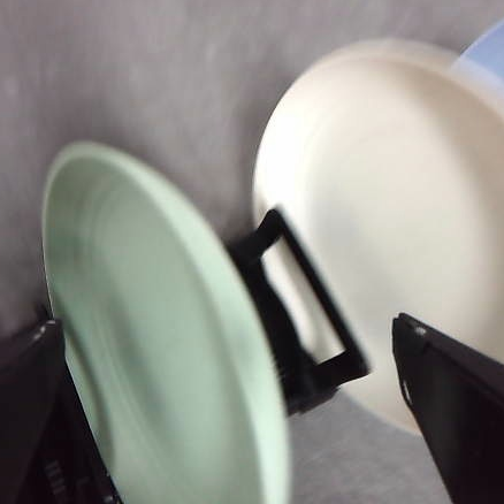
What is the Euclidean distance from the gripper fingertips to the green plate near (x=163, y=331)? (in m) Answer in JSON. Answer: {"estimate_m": 0.113}
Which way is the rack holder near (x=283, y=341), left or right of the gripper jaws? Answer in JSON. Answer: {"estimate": "right"}
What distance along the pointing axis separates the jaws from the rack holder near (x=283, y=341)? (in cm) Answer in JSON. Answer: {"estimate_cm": 17.2}
